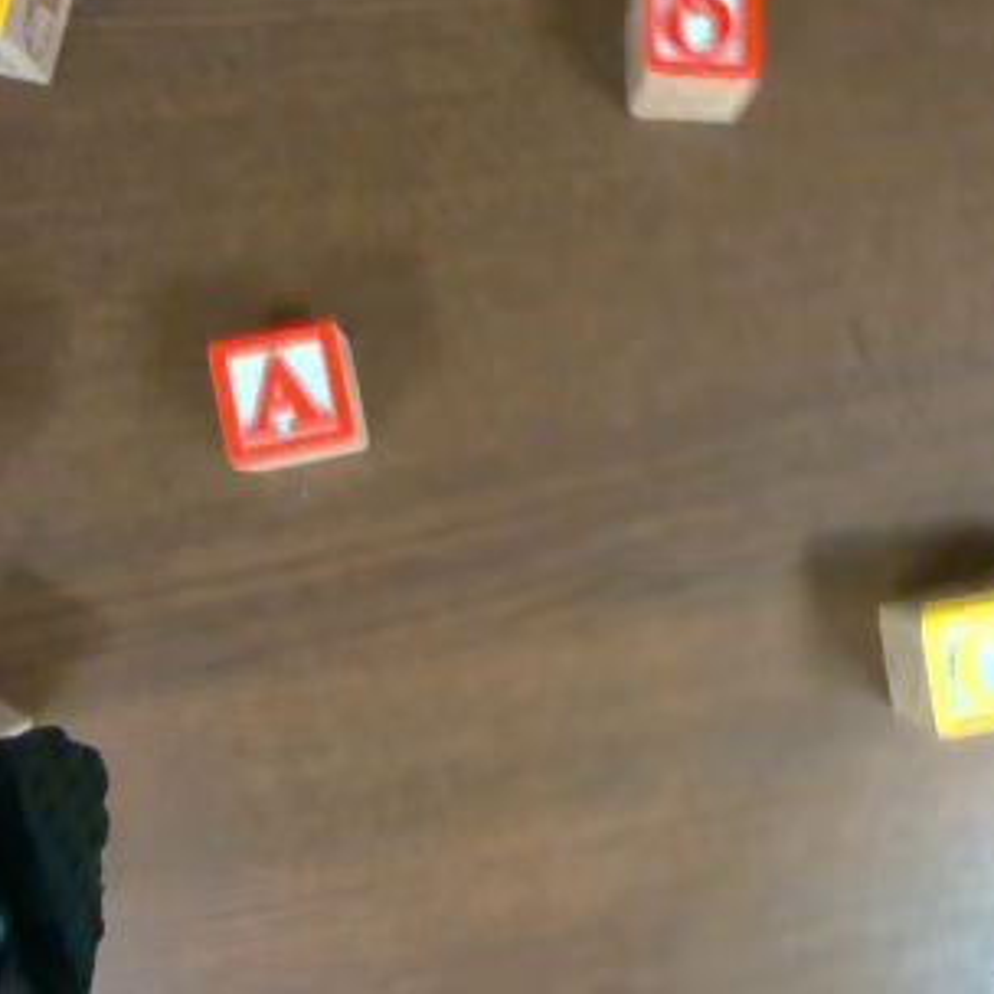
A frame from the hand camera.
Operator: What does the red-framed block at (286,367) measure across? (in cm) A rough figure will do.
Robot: 3 cm.
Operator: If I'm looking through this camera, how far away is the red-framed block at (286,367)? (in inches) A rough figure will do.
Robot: 10 in.
